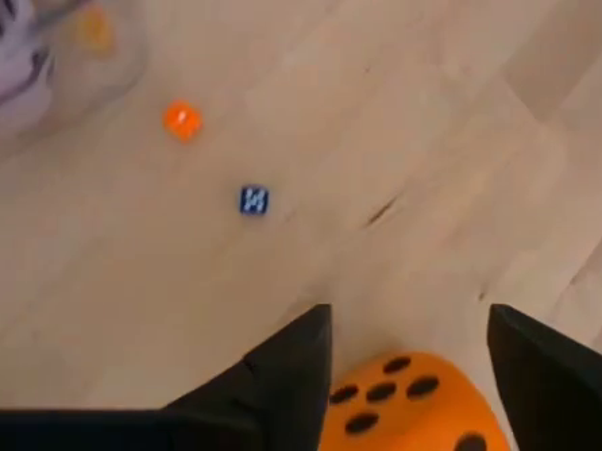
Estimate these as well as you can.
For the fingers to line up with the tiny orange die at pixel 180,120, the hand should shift 4.2 in to the left.
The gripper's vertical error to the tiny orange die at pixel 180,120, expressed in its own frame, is 1.6 in up.
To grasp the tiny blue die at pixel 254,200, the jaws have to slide left.
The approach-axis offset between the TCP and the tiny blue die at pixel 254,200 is 5.4 in.
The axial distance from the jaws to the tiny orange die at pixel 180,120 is 5.4 in.
